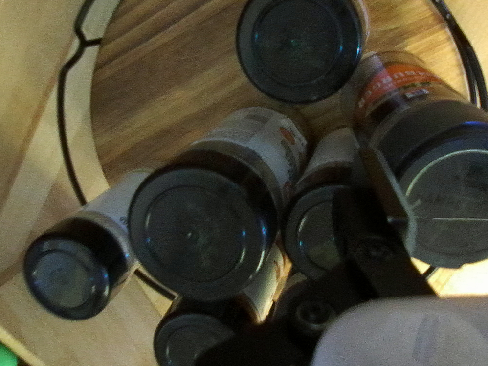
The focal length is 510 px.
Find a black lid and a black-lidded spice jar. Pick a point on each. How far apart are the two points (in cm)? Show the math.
Black lid: pixel (300, 25), depth ≈ 17.5 cm
Black-lidded spice jar: pixel (209, 203), depth ≈ 18.4 cm
Difference across the image ≈ 6.9 cm
Depth difference = 18.4 - 17.5 = 0.9 cm
Total distance = √(difference across the image² + depth difference²) = √(6.9² + 0.9²) = 7.0 cm
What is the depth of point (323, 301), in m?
0.106
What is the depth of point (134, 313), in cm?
37.5
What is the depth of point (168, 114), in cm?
31.7
